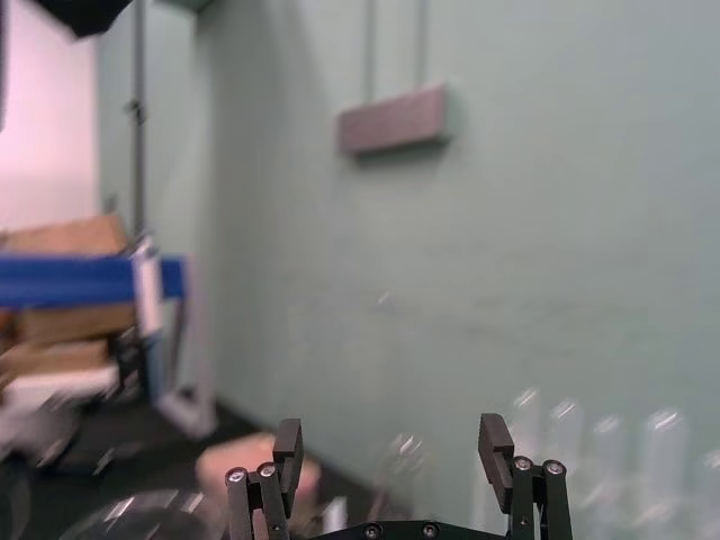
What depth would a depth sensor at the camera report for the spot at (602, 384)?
About 2.0 feet
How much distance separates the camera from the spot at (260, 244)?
About 4.0 feet
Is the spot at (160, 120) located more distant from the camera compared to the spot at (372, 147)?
Yes
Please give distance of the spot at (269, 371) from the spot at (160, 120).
About 3.7 feet
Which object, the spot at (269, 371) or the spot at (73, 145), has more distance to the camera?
The spot at (73, 145)
